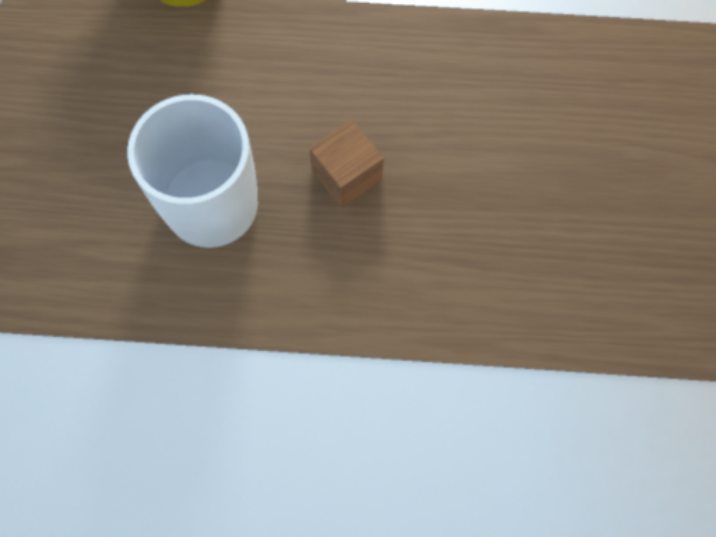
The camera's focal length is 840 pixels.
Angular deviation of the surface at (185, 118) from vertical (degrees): 1
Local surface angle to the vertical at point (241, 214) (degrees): 3
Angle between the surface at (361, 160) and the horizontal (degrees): 0
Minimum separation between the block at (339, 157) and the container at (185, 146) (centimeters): 3.8
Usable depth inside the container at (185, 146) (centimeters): 7.6
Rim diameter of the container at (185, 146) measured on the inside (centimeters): 6.4
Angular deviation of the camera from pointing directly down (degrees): 18
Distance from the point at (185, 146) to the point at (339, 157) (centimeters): 10.1
